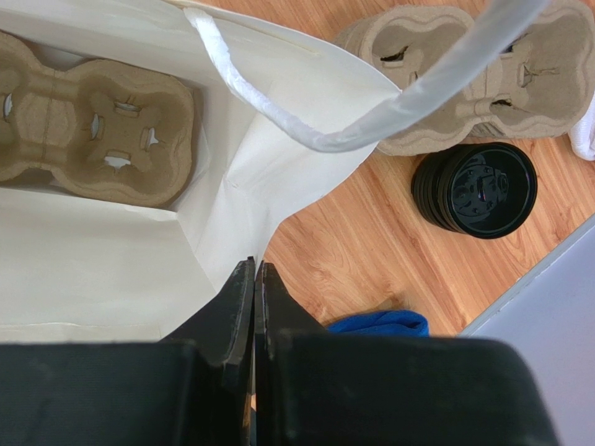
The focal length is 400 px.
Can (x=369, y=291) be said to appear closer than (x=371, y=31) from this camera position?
No

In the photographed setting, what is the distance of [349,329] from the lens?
0.445 metres

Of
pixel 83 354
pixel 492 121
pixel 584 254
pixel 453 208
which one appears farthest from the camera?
pixel 584 254

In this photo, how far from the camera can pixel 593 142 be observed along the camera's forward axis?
1.553ft

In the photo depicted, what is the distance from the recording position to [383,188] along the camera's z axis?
437 mm

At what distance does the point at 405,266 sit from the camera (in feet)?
1.545

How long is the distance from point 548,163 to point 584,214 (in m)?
0.101

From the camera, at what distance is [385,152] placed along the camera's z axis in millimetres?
307

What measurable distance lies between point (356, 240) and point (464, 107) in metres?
0.169

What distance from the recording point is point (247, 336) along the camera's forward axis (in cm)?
8.3

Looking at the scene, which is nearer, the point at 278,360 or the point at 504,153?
the point at 278,360

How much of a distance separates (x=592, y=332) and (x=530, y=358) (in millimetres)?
72

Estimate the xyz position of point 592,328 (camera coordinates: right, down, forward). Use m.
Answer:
(0.339, 0.122, 0.499)

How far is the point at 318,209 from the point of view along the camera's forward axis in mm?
416

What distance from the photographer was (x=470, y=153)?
0.379 metres

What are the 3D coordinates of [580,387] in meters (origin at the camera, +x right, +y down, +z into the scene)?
(0.296, 0.174, 0.454)

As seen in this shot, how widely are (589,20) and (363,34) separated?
0.638ft
